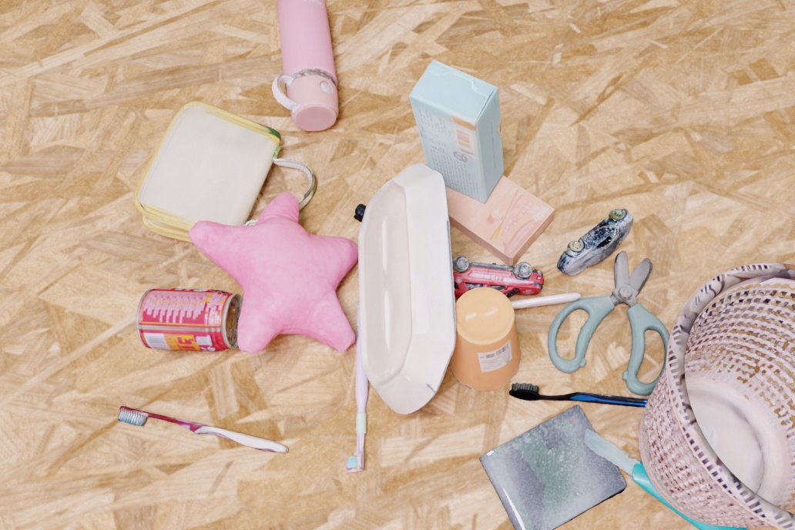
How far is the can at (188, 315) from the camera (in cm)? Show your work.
Edge pixels: (136, 318), (237, 321)
Physical size ≈ 10.9 cm
Size in the image = √((237 - 136)² + (321 - 318)²) = 101 px
Focal length ≈ 710 px
Distance from the camera = focal length · physical size / size in the image = 710 · 10.9 / 101 = 76.6 cm
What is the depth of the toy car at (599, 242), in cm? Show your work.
Edge pixels: (559, 270), (632, 216)
Physical size ≈ 10.3 cm
Size in the image = √((632 - 559)² + (270 - 216)²) = 91 px
Distance from the camera = focal length · physical size / size in the image = 710 · 10.3 / 91 = 80.4 cm
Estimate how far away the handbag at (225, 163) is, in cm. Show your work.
Edge pixels: (137, 188), (316, 187)
Physical size ≈ 21.3 cm
Size in the image = √((316 - 137)² + (188 - 187)²) = 179 px
Distance from the camera = focal length · physical size / size in the image = 710 · 21.3 / 179 = 84.5 cm
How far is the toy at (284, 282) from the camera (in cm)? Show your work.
Edge pixels: (191, 243), (355, 243)
Physical size ≈ 17.7 cm
Size in the image = 355 - 191 = 164 px
Distance from the camera = focal length · physical size / size in the image = 710 · 17.7 / 164 = 76.6 cm
